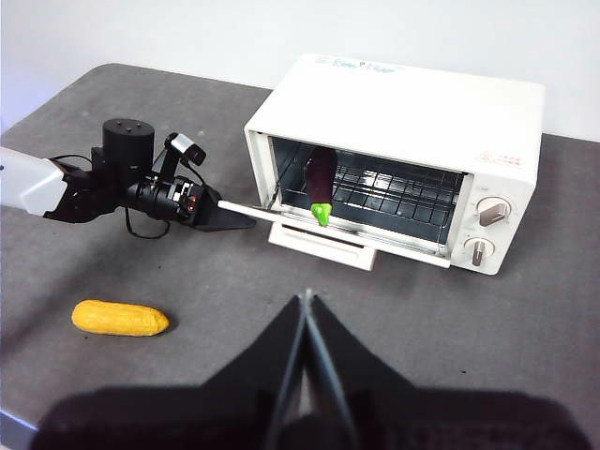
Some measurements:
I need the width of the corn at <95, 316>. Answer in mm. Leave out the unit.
39
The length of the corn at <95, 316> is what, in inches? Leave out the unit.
5.0
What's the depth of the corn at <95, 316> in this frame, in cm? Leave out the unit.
56.4
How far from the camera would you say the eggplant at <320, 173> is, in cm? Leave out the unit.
60.5
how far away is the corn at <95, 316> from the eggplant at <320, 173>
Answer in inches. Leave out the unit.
14.2
